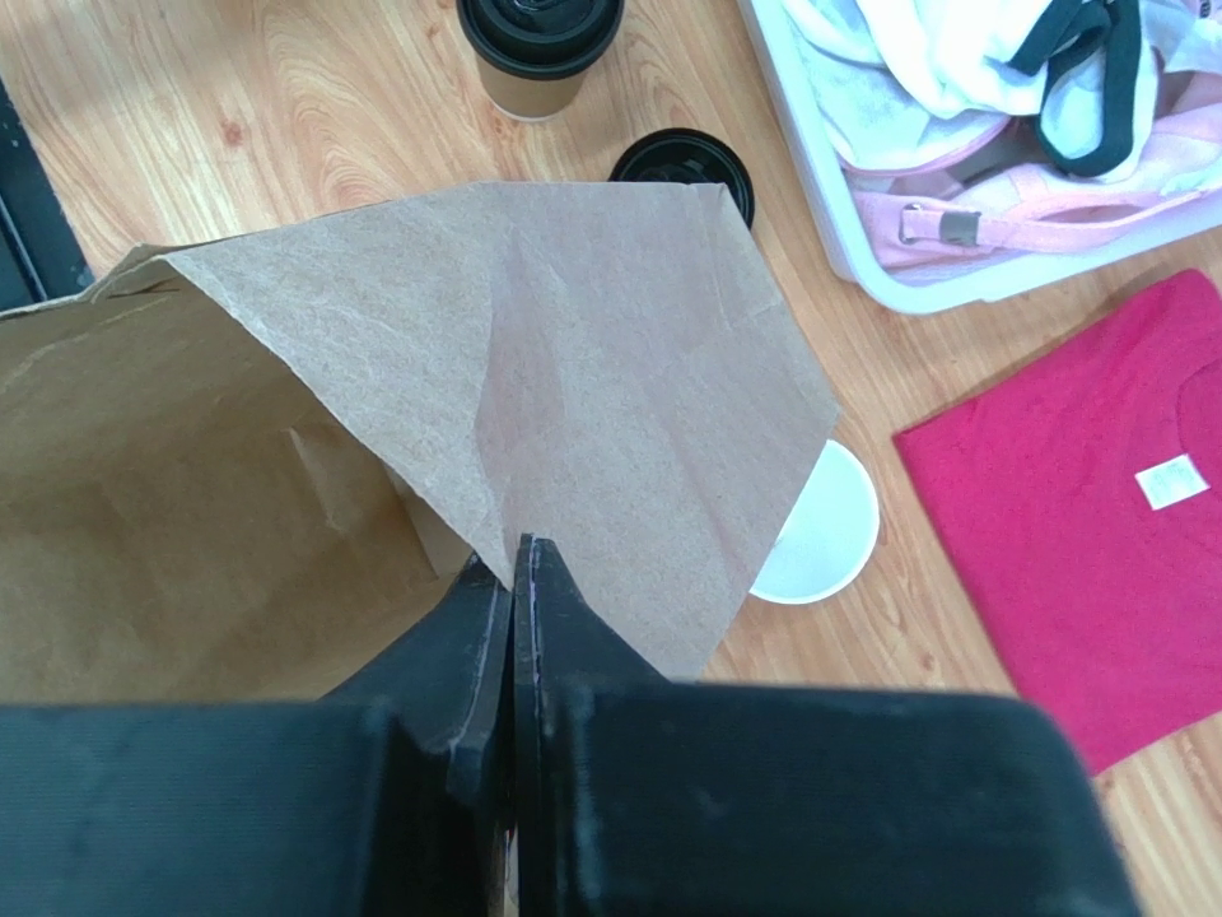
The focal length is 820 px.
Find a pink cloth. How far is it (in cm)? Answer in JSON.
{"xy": [1161, 609], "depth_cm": 50.9}
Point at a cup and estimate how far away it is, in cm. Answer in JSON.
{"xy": [539, 40], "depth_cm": 41.8}
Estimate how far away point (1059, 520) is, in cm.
51.0
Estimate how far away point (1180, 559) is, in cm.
50.9
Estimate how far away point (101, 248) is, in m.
0.510
